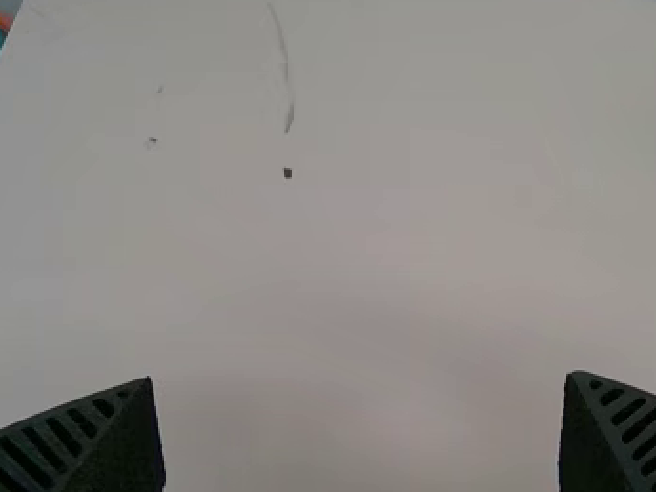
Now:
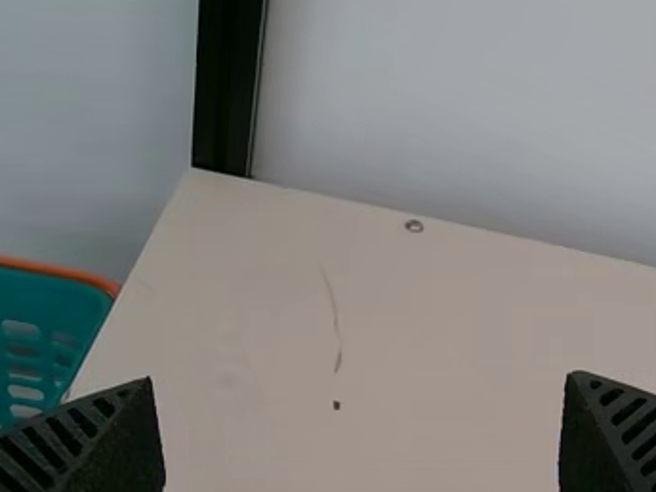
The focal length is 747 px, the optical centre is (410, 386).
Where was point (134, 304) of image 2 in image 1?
[30, 43]
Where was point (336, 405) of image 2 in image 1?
[288, 173]
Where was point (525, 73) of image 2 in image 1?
out of view
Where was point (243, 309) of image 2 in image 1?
[169, 51]
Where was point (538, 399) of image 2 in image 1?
[527, 165]
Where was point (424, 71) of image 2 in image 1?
out of view
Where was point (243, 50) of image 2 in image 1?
out of view
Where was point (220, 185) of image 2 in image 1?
out of view
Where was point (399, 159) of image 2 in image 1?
out of view
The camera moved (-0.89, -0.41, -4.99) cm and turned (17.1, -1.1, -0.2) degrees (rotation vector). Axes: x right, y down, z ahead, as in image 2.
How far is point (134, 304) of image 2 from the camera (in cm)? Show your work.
In image 1: (30, 43)
Lens distortion: small
Without the rotation = (30, 43) rotated by (-17.1, 1.1, 0.2) degrees = (79, 287)
Disparity in x = 79 − 134 = -55 px
Pixels from centre = 79 − 410 = -331 px
Depth = (focal length × move right − pixels from centre × move ahead) / disparity = (747 × (-0.89) − (-331) × (-4.99)) / (-55) = (-664.83 − 1651.69) / (-55) = -2316.52 / (-55) = 42.1 cm
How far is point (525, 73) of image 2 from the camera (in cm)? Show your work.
In image 1: out of view, so can't triangulate
Estimated depth ≈ 53.4 cm
